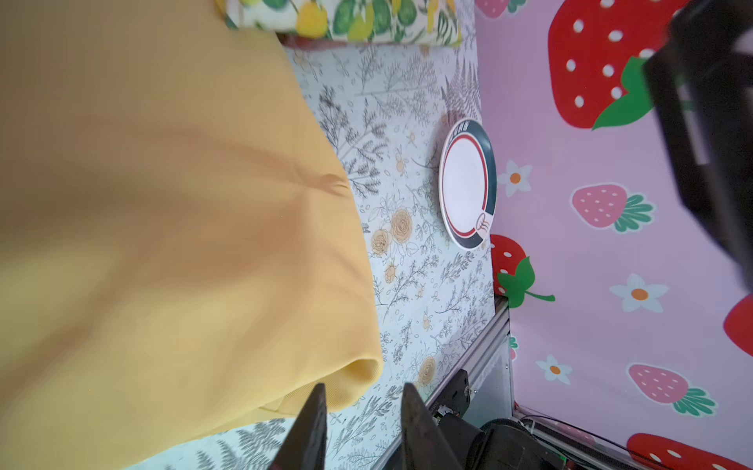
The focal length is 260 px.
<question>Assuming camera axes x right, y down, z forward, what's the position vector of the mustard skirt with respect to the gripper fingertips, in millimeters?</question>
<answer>(-97, -62, 46)</answer>
